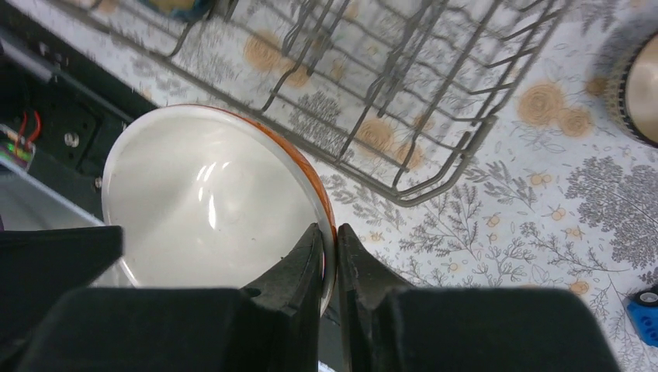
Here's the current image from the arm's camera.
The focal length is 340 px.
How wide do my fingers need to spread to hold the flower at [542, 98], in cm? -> 4.6
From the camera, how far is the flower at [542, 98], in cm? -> 33.9
